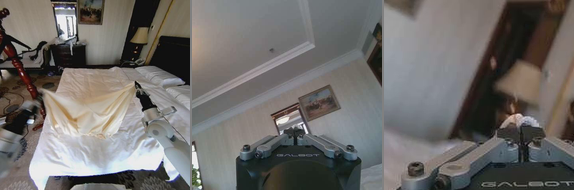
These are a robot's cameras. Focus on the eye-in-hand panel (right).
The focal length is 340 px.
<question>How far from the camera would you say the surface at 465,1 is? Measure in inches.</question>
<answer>155.1 in.</answer>
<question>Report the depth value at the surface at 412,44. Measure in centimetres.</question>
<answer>378.3 cm.</answer>
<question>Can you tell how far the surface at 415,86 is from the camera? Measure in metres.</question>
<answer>3.910 m.</answer>
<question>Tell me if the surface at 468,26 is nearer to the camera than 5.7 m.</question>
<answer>Yes.</answer>
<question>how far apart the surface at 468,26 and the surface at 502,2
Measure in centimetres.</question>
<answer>56.0 cm.</answer>
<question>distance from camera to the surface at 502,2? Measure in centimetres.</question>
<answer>416.4 cm.</answer>
